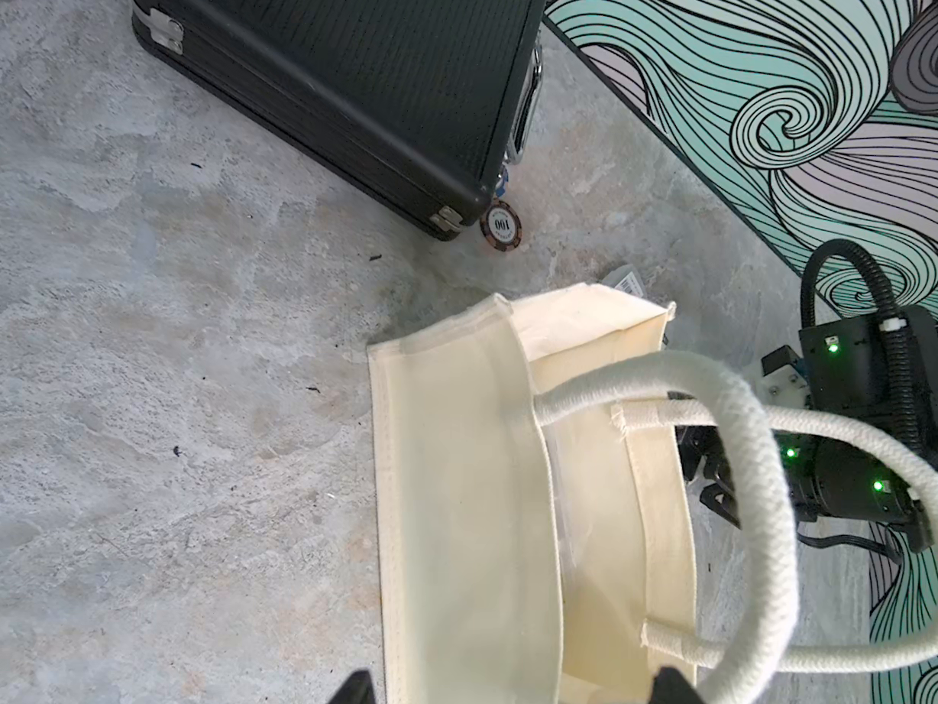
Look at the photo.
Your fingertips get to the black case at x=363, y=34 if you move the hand 9.1 cm to the left, 12.9 cm up and 30.5 cm forward.
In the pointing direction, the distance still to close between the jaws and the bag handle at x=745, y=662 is 2.4 cm.
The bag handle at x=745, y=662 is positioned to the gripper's right.
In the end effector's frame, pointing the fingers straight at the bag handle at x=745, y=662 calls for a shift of 5.8 cm to the right and 2.7 cm down.
